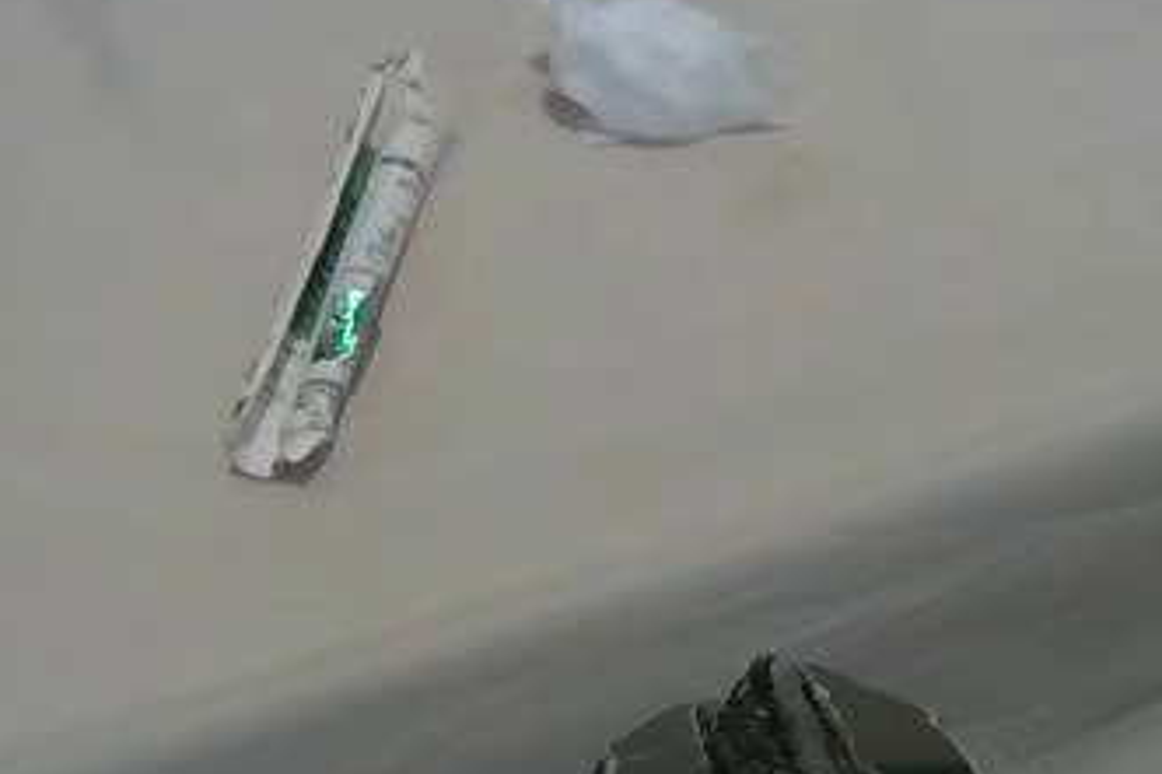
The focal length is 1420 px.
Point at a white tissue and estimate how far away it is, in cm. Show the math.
Position in the image: (649, 64)
Opposite edges: (552, 56), (775, 80)
Apparent size = √((775 − 552)² + (80 − 56)²) = 224 px
Real size ≈ 4.3 cm
Distance from the camera = focal length × real size / apparent size = 1420 × 4.3 / 224 = 27.3 cm
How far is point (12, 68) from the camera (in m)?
0.29
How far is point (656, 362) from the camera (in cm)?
25.2
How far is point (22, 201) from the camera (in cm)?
27.5
